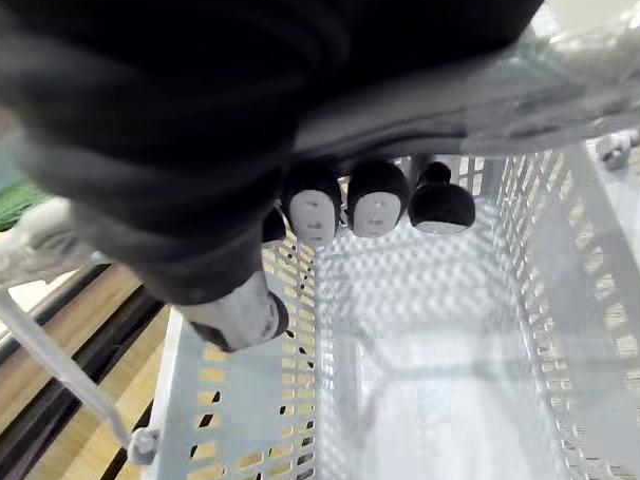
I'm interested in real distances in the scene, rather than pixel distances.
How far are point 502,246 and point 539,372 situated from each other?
12.0 cm

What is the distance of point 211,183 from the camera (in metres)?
0.06

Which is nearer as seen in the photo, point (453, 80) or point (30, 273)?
point (453, 80)

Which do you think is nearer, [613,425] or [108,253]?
[108,253]

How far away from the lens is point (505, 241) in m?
0.32

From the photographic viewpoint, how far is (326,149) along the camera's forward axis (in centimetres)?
8.5

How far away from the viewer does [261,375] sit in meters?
0.26

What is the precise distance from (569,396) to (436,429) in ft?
0.40

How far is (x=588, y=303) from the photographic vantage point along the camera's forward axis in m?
0.17

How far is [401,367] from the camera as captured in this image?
1.074ft

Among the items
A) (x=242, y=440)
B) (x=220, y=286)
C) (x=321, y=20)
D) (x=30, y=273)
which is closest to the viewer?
(x=321, y=20)

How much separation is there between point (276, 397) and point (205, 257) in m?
0.25

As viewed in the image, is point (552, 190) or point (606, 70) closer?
point (606, 70)

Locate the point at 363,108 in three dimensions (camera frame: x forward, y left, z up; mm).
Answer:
(76, -10, 31)

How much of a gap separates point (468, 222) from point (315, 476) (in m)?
0.29

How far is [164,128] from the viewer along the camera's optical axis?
0.05 m

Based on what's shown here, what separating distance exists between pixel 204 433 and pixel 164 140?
0.675 feet

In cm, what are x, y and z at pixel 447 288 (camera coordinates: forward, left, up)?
(34.4, -13.5, -5.2)

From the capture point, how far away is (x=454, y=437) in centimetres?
28.7

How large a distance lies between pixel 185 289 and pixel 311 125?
0.05m

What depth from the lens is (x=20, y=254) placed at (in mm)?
103

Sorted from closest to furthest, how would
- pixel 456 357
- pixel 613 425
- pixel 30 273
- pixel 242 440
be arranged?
pixel 30 273, pixel 613 425, pixel 242 440, pixel 456 357

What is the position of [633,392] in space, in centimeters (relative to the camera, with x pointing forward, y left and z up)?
(14.0, -13.6, -6.7)
